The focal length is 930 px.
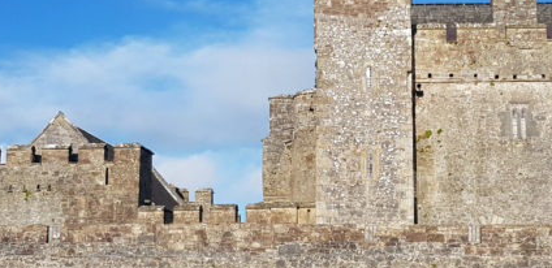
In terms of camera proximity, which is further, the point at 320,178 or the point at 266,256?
the point at 320,178

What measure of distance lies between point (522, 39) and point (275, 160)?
880 cm

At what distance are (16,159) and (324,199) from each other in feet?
32.5

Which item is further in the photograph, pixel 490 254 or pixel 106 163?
pixel 106 163

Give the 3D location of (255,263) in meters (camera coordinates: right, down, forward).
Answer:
(-0.45, 2.99, 21.47)

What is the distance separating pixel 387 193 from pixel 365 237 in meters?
4.11

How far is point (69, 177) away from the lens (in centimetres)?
2854

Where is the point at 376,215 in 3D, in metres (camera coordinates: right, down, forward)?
(2.75, 2.21, 25.14)

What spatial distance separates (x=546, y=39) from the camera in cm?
2840

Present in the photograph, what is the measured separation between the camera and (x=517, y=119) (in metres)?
28.1

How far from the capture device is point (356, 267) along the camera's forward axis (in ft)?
69.4

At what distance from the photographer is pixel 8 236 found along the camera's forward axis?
879 inches

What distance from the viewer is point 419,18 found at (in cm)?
3266

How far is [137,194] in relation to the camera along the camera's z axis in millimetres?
27837

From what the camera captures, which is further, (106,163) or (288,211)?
(106,163)

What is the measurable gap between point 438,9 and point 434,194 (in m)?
7.92

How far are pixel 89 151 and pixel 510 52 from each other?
13.2 m

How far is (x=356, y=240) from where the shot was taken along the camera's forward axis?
21307 millimetres

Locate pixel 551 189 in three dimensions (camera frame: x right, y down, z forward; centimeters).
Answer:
(829, 165, 2746)

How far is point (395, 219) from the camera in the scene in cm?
2503

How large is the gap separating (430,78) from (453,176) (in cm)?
312
